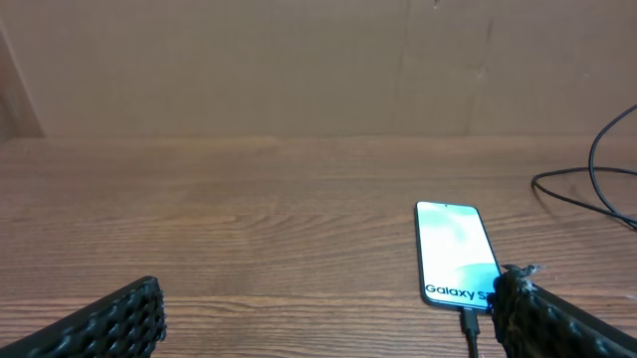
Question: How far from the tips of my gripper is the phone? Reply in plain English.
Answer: The separation between the fingertips and the phone measures 0.276 m.

